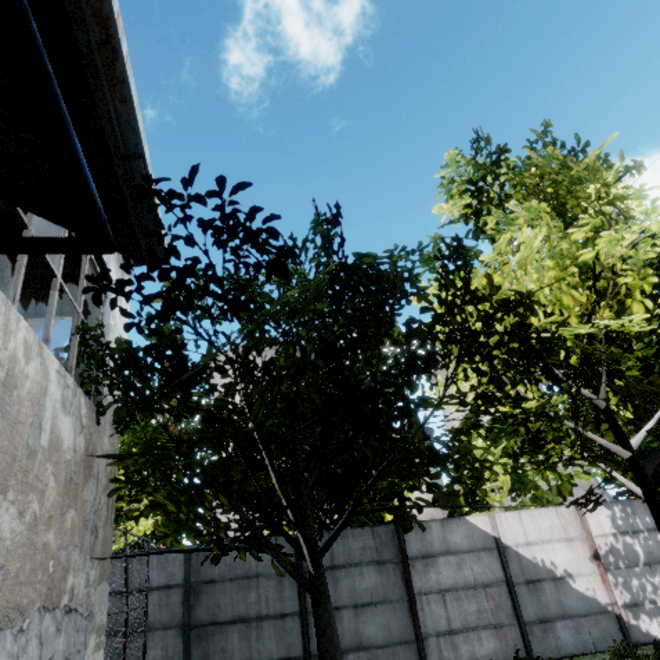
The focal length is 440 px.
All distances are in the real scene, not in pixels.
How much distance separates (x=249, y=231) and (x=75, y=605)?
17.6 feet

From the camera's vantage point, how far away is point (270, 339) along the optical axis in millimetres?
4330

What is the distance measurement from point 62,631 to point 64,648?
0.21 metres

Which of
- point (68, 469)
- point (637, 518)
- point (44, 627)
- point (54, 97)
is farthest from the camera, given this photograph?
point (637, 518)

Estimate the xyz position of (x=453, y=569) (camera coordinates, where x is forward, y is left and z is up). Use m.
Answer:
(12.02, -3.38, -6.67)

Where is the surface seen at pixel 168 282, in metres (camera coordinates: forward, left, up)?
(7.05, 2.62, 0.73)

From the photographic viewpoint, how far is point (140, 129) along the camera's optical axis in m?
7.93

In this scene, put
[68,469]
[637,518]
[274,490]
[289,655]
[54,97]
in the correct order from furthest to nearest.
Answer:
[637,518]
[289,655]
[274,490]
[68,469]
[54,97]

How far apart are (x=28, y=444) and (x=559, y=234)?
7.93 m

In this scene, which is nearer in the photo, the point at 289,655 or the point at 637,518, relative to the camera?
the point at 289,655

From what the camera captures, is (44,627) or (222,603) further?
(222,603)

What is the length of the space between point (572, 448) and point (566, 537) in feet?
25.0

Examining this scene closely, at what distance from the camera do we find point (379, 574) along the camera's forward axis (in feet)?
37.7

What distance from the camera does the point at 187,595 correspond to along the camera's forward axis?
1046 cm

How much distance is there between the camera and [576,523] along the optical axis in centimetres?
1335

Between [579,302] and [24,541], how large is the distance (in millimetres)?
7667

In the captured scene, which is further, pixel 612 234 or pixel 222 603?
pixel 222 603

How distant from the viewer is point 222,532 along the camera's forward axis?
15.2 ft

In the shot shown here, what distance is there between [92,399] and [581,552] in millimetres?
13803

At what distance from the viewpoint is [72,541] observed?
17.6 feet

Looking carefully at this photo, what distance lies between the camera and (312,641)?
1046 cm

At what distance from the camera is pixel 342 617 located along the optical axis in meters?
10.8

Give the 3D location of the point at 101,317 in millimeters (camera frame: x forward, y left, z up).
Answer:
(7820, 4161, 197)
